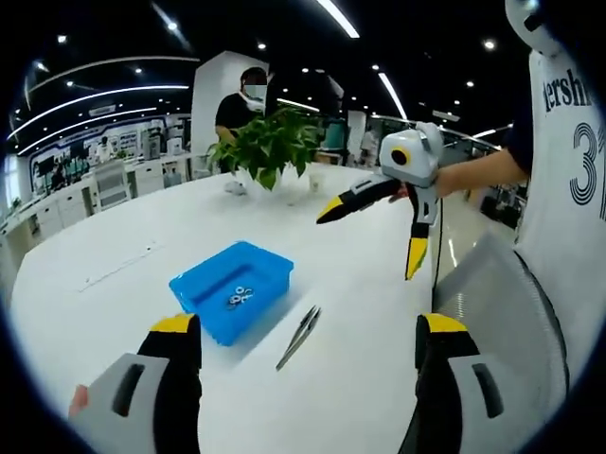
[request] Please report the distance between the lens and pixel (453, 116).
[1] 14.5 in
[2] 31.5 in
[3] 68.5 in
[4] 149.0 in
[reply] 4
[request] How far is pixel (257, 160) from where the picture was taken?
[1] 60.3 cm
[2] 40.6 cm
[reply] 1
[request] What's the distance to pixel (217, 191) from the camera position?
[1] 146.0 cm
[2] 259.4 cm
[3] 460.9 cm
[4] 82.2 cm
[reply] 4
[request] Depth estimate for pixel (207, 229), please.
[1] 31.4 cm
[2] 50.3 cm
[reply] 2
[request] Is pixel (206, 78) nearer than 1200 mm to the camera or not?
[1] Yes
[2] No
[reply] 2
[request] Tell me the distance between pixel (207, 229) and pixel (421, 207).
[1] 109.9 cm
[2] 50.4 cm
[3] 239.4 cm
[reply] 2
